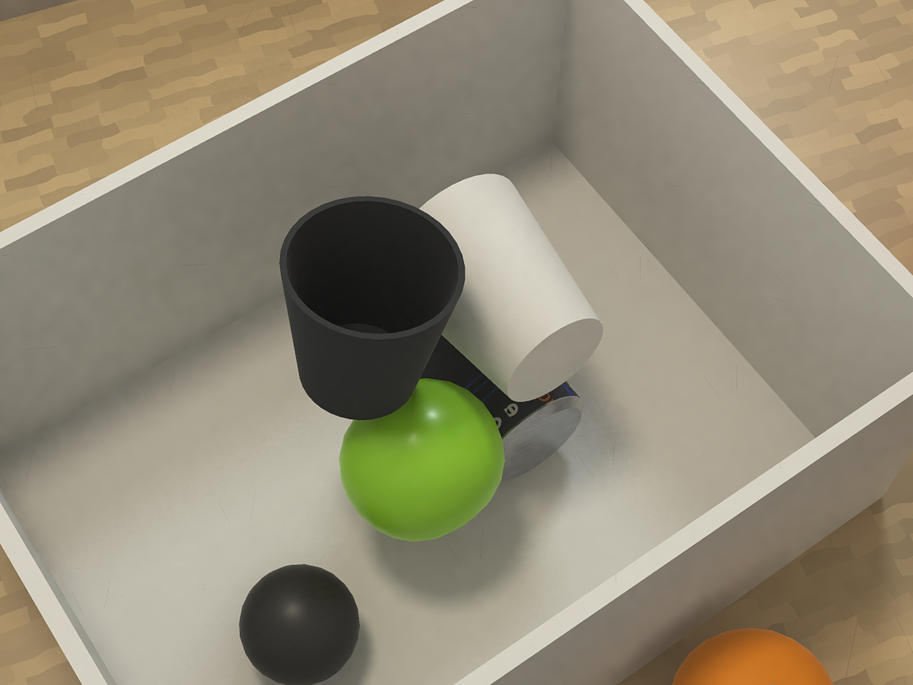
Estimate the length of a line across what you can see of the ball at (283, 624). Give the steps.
Real size ~ 5.8 cm
Opposite edges: (239, 624), (359, 624)
Apparent size = 359 - 239 = 120 px
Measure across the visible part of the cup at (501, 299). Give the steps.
Real size ~ 11.2 cm
Opposite edges: (436, 195), (557, 386)
Apparent size = sqrt((557 - 436)**2 + (386 - 195)**2) = 226 px
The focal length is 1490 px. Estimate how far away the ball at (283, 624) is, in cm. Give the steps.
Distance = focal length * real size / apparent size = 1490 * 5.8 / 120 = 72.0 cm
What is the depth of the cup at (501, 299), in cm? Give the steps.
Distance = focal length * real size / apparent size = 1490 * 11.2 / 226 = 73.8 cm
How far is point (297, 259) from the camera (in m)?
0.671
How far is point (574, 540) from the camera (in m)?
0.793
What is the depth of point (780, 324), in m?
0.792
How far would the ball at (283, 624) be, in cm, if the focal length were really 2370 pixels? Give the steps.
Distance = focal length * real size / apparent size = 2370 * 5.8 / 120 = 114.5 cm
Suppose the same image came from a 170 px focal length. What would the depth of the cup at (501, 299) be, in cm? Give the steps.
Distance = focal length * real size / apparent size = 170 * 11.2 / 226 = 8.4 cm
